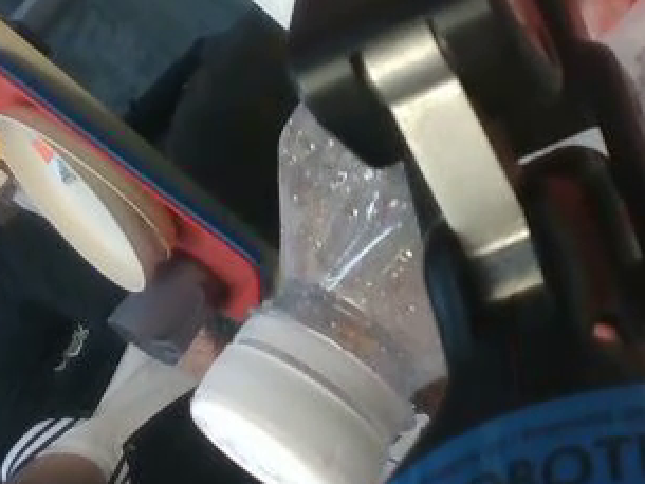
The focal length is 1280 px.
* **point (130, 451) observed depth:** 190 cm.
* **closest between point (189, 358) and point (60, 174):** Point (60, 174).
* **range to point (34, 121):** 121 cm.
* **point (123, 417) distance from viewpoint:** 190 cm.
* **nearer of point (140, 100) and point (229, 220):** Point (229, 220).
